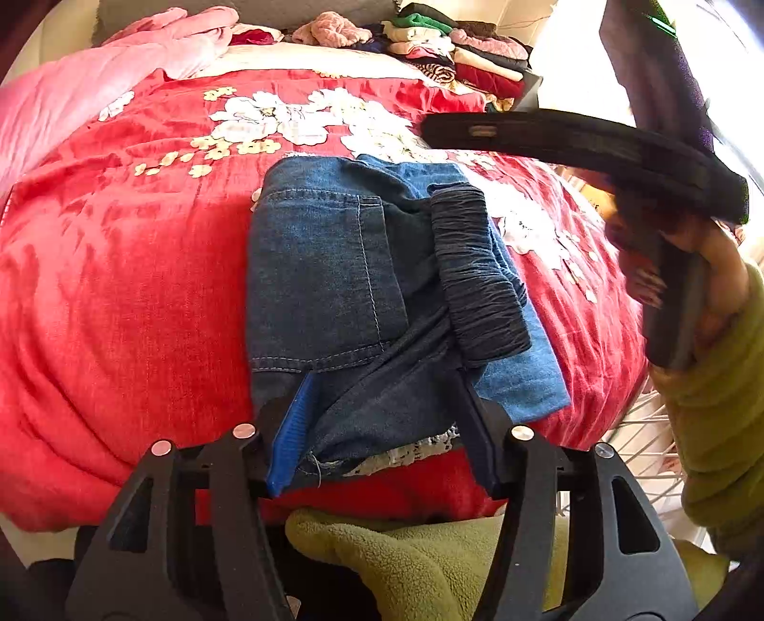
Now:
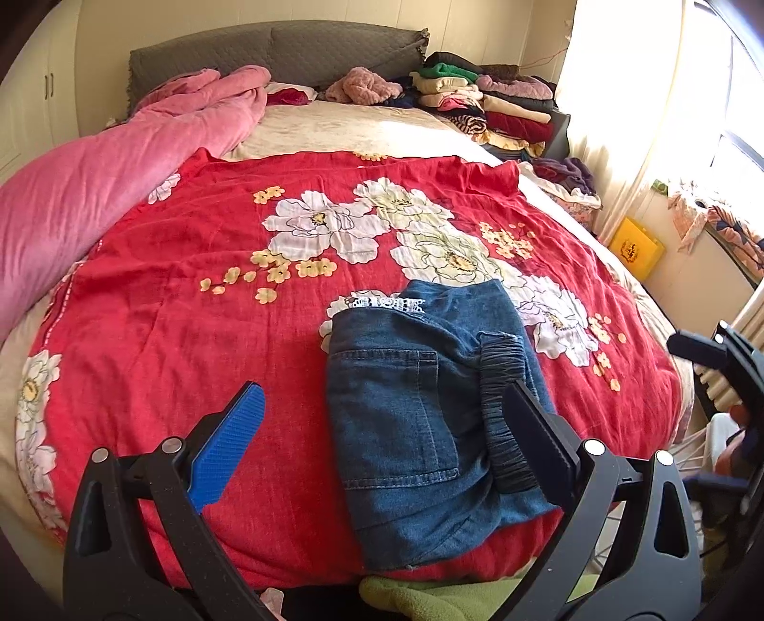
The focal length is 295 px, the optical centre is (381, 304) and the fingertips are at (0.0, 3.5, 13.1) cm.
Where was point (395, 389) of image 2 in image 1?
[328, 233]
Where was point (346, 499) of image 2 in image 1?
[253, 385]
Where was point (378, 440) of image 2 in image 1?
[301, 302]
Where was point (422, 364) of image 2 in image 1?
[364, 207]
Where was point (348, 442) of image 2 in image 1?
[261, 303]
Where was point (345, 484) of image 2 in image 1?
[253, 363]
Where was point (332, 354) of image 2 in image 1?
[258, 201]
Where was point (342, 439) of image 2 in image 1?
[254, 299]
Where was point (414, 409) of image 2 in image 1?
[350, 257]
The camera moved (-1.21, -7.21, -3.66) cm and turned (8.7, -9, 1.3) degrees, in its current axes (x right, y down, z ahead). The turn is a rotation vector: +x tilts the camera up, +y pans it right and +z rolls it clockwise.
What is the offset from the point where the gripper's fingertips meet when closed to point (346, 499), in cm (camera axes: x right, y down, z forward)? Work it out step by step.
Same point in image 1: (253, 385)
Lens distortion: too large to triangulate
Estimated depth ≈ 15.2 cm
Right of the camera ≈ -2.1 cm
Down from the camera ≈ 12.0 cm
From the fingertips = (right, down, depth) - fingertips = (-2.1, 12.0, 15.2) - (0.0, 3.5, 13.1) = (-2.1, 8.5, 2.1) cm
If I closed now, would that point be between the fingertips? no
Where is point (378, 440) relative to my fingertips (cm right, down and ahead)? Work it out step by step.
Same point in image 1: (301, 302)
Lens distortion: too large to triangulate
Estimated depth ≈ 16.9 cm
Right of the camera ≈ -0.2 cm
Down from the camera ≈ 8.4 cm
From the fingertips = (right, down, depth) - fingertips = (-0.2, 8.4, 16.9) - (0.0, 3.5, 13.1) = (-0.2, 4.9, 3.8) cm
If I closed now, would that point be between the fingertips? no
